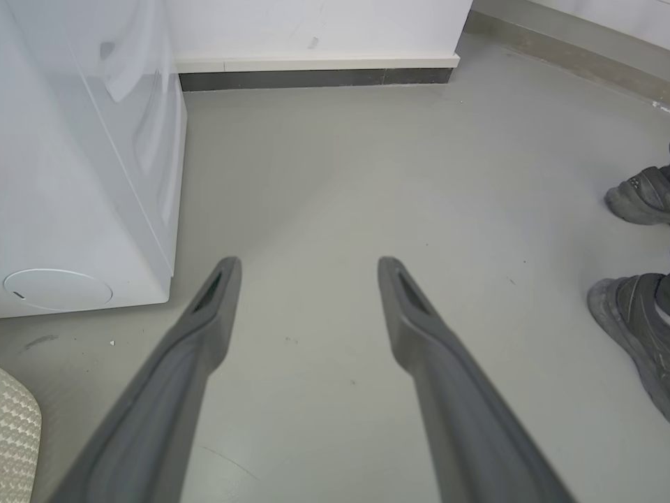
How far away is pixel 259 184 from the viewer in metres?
0.65

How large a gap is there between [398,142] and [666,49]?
116.8 cm

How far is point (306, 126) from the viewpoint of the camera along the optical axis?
77.5 centimetres

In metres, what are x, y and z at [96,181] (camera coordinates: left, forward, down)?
(0.199, 0.270, -0.059)

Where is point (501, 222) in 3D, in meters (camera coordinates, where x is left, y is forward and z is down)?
(-0.309, 0.669, -0.054)

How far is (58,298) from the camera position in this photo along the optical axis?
39.2 centimetres

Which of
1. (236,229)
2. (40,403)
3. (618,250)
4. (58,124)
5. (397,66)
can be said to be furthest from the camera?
(397,66)

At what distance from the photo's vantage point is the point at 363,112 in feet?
2.74

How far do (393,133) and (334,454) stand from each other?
2.148 ft

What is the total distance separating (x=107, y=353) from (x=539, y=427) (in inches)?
22.43

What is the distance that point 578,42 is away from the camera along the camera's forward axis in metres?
1.13

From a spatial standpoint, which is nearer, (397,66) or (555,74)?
(397,66)

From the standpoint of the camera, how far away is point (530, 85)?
3.346ft

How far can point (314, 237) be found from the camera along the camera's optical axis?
58.9cm

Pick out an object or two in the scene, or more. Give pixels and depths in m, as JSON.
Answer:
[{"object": "basket", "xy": [8, 425], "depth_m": 0.291}]

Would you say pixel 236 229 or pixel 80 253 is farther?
pixel 236 229

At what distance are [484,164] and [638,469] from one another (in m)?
0.57

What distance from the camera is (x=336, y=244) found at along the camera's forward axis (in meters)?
0.59
